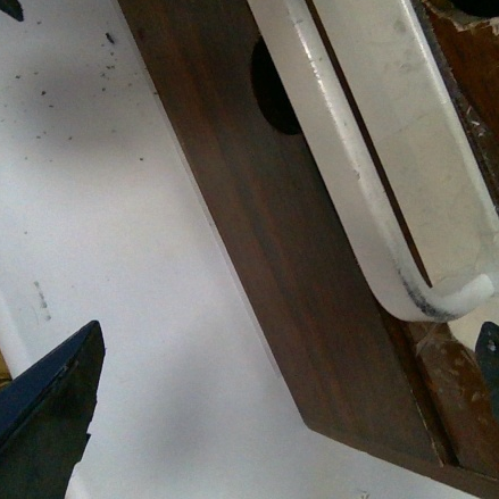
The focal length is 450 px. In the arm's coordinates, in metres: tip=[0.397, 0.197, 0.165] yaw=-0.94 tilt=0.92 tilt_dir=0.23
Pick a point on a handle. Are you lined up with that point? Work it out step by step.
Handle: pixel (335, 147)
Where the gripper would land, going straight down: (112, 352)
Gap right in the image: about 0.014 m
Gap up in the image: about 0.047 m
Image right, in the arm's axes = (cos(yaw), sin(yaw)) = (cos(-0.94), sin(-0.94)) = (0.590, -0.808)
Image up, in the arm's axes = (-sin(yaw), cos(yaw)) = (0.808, 0.590)
Move = gap right * image right + gap up * image up = 0.014 * (0.590, -0.808) + 0.047 * (0.808, 0.590) = (0.046, 0.016) m
Target = tip + move = (0.397, 0.197) + (0.046, 0.016) = (0.443, 0.213) m
Distance to move = sqrt(0.046^2 + 0.016^2) = 0.049 m
Lined up (within 0.02 m)? 0.049 >= 0.02, so no
